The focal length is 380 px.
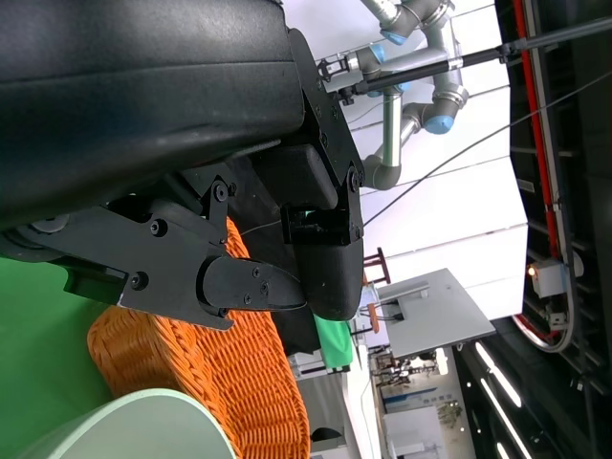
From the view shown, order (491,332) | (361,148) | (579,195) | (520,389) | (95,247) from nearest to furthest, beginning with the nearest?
(95,247), (491,332), (361,148), (579,195), (520,389)

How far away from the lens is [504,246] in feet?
6.824

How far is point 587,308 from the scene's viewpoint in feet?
13.038

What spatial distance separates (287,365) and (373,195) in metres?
1.730

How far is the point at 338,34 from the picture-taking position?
1.756 m

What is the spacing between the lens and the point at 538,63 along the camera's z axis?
3.473 meters

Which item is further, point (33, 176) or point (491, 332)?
point (491, 332)

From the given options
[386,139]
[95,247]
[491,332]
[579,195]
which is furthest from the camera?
[579,195]

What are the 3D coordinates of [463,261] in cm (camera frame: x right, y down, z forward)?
(86.6, 17.8, 213.8)

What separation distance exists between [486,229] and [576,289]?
2.703m

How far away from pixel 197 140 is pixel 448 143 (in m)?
2.071

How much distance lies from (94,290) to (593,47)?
12.708 feet

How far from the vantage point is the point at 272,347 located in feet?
1.413

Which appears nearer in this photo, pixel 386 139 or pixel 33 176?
pixel 33 176

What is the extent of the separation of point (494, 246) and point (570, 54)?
2.402m

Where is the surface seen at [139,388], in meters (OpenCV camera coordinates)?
(-0.121, 0.111, 0.259)

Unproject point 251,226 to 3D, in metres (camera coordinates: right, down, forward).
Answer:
(-0.147, -0.010, 0.902)

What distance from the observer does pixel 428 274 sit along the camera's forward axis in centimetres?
168.3

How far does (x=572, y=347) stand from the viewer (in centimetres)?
431.0

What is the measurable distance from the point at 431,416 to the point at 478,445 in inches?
30.81

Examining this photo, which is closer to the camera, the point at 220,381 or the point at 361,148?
the point at 220,381

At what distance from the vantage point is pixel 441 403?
5153 mm

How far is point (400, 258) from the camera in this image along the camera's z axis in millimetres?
2188
